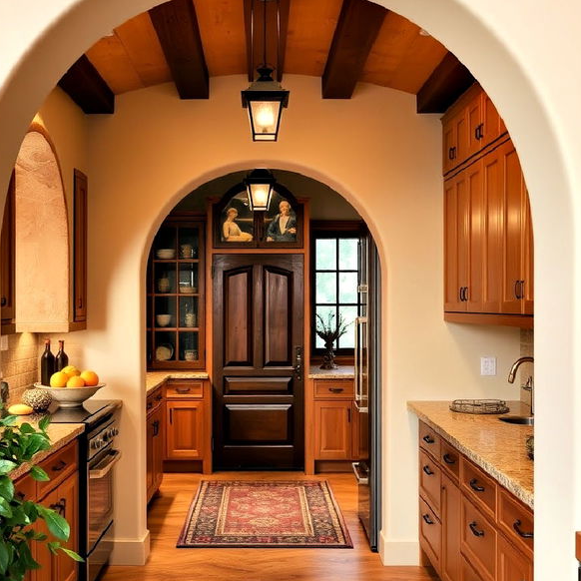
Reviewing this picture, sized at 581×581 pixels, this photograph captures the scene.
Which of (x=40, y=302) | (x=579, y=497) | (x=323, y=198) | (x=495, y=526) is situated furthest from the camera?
(x=323, y=198)

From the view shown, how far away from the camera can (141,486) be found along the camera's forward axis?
4559 mm

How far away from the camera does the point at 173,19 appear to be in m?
3.25

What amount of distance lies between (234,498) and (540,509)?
4343 millimetres

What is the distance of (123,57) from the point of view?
12.7ft

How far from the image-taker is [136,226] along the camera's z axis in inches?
177

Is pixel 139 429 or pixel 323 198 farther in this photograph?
pixel 323 198

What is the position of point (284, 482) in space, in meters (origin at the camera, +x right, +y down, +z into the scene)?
(-0.06, 1.61, 6.55)

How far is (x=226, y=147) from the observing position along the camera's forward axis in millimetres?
4486

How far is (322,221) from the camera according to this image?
744 centimetres

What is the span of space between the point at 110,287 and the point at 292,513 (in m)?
2.23

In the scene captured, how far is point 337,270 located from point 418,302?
10.1 feet

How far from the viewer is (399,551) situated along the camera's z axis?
14.7 feet

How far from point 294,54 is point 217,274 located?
3076mm

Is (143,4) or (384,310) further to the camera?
(384,310)

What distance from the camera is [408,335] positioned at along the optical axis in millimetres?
4491

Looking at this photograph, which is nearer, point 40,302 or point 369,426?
point 40,302

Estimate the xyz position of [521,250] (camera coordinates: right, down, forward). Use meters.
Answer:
(0.96, -0.17, 3.27)

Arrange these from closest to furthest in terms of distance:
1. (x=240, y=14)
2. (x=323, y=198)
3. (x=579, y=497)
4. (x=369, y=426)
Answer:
(x=579, y=497) → (x=240, y=14) → (x=369, y=426) → (x=323, y=198)

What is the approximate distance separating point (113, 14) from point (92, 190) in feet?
8.84

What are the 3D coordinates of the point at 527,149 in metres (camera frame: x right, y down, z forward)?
(0.59, -0.35, 1.93)

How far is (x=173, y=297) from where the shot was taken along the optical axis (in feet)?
23.4

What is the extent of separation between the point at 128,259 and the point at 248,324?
2563mm
